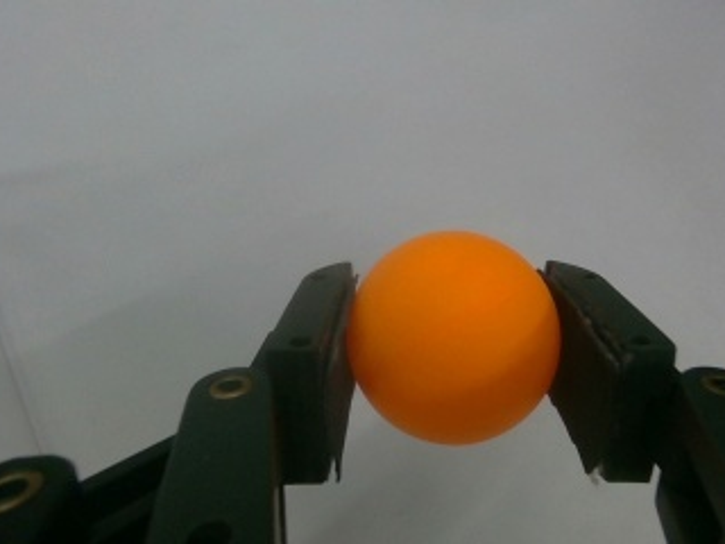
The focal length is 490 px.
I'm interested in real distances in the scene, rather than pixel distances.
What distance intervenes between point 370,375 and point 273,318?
10.3 cm

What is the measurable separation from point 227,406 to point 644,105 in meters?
0.32

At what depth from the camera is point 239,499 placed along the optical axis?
0.166ft

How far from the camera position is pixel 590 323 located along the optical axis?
7.5cm

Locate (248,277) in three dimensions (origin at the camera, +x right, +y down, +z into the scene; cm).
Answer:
(-4.2, 0.2, 18.7)

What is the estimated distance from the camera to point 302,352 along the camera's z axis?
0.07 meters

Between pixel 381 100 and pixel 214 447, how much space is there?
0.716 feet

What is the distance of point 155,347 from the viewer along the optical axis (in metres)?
0.17

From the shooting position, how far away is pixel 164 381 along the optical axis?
16.3cm

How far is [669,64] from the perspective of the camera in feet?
1.04

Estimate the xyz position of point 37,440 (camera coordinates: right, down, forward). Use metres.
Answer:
(-0.094, 0.049, 0.149)

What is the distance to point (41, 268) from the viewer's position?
175 mm

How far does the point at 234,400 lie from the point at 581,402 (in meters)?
0.05

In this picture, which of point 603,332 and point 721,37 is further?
point 721,37

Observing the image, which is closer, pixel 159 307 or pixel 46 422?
pixel 46 422

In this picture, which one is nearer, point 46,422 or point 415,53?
point 46,422

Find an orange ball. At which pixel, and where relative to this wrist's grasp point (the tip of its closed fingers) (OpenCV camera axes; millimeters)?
(454, 336), offset (-4, 3, -37)

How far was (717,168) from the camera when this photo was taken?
0.892ft
